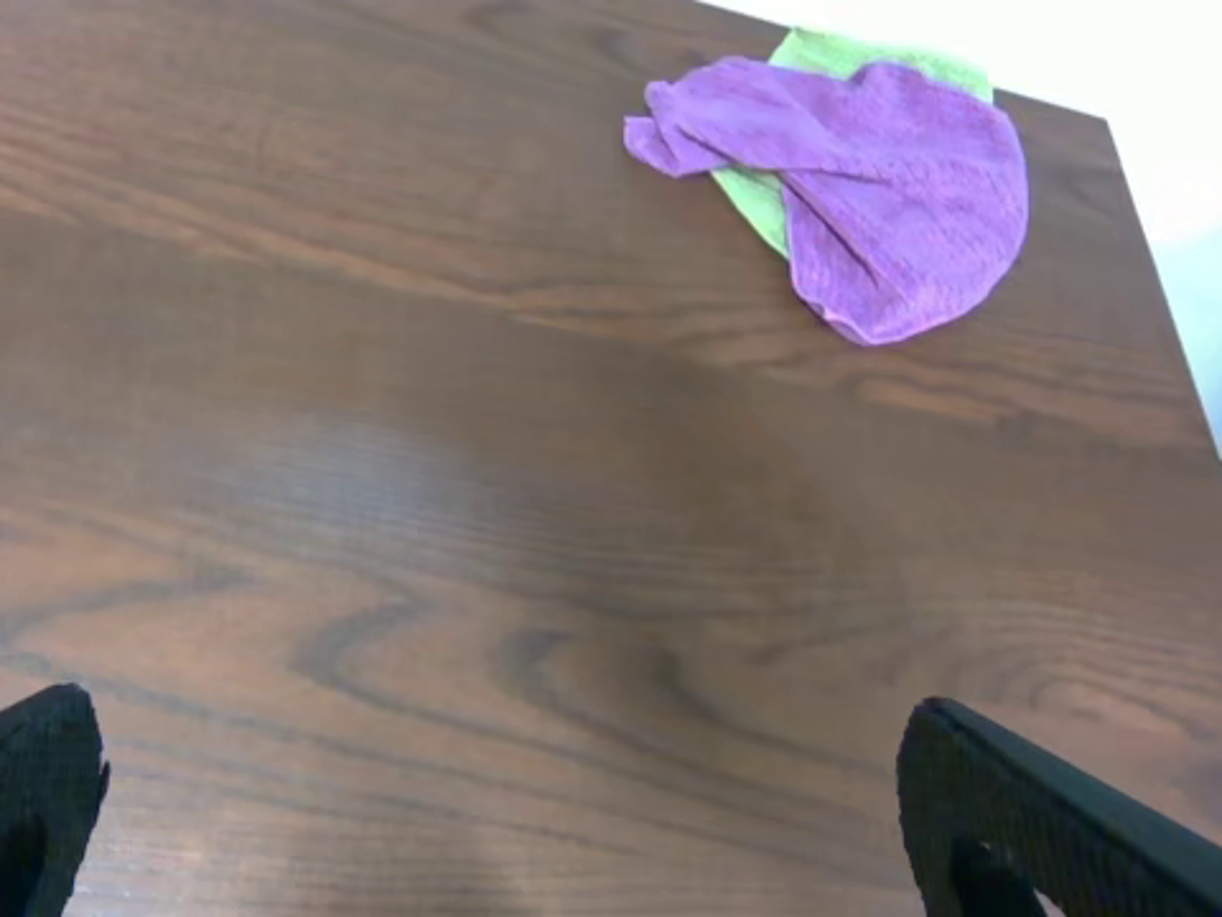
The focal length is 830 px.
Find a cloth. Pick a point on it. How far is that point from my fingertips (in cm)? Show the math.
Where the fingertips would meet: at (489, 758), depth ≈ 9.5 cm
Cloth: at (892, 154), depth ≈ 55.3 cm
Ahead = object depth − fingertip depth = 55.3 − 9.5 = 45.8 cm
Right of the fingertips ≈ 27.0 cm
Down from the fingertips ≈ -23.7 cm
Distance = √(ahead² + right² + down²) = √(45.8² + 27.0² + (-23.7)²) = 58.2 cm
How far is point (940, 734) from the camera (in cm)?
8.7
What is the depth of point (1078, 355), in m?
0.572
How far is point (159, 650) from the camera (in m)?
0.367
